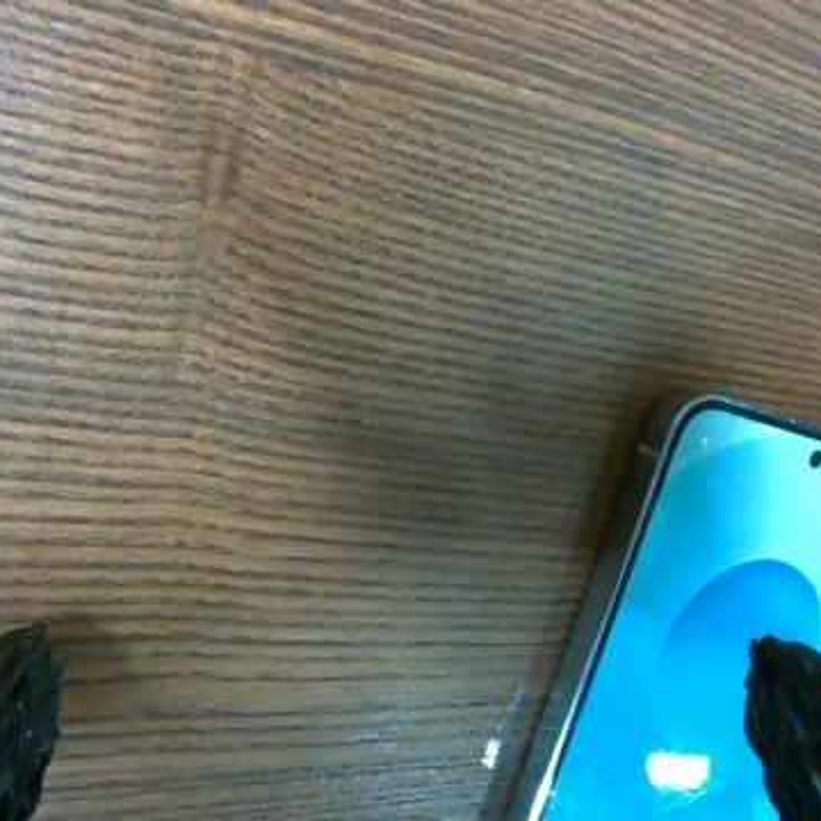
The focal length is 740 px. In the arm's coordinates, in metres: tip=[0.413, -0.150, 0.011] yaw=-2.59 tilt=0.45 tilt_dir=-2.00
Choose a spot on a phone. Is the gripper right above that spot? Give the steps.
Phone: at (767, 516)
Spot straight below the gripper: (356, 601)
Error right in the image ≈ 0.076 m
Error up in the image ≈ 0.007 m
Image right, in the arm's axes = (cos(yaw), sin(yaw)) = (cos(-2.59), sin(-2.59)) = (-0.852, -0.524)
Image up, in the arm's axes = (-sin(yaw), cos(yaw)) = (0.524, -0.852)
Move = error right × image right + error up × image up = 0.076 × (-0.852, -0.524) + 0.007 × (0.524, -0.852) = (-0.061, -0.046) m
New position = tip + move = (0.413, -0.150) + (-0.061, -0.046) = (0.352, -0.196) m
Length of the move = √((-0.061)² + (-0.046)²) = 0.076 m
Lined up (within 0.02 m)? 0.076 ≥ 0.02, so no
